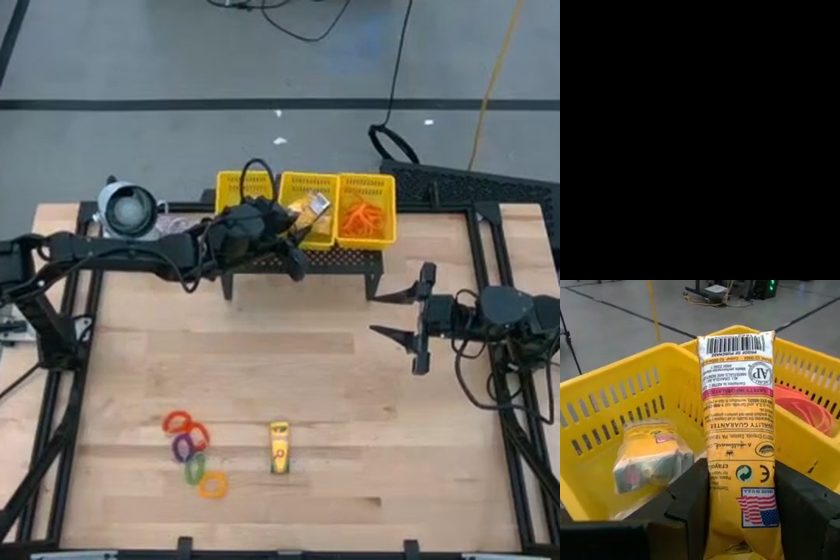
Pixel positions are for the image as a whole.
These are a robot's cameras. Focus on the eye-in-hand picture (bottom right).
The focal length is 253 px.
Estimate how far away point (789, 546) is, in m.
0.08
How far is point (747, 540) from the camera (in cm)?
8.8
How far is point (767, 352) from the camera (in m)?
0.09
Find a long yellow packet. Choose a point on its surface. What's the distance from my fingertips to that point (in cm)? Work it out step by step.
Where the fingertips would meet: at (737, 466), depth ≈ 11.0 cm
Long yellow packet: at (737, 412), depth ≈ 9.1 cm
Forward = object depth - fingertip depth = 9.1 - 11.0 = -1.9 cm
Right of the fingertips ≈ -0.2 cm
Down from the fingertips ≈ -2.3 cm
Total distance = √(forward² + right² + down²) = √((-1.9)² + (-0.2)² + (-2.3)²) = 3.0 cm
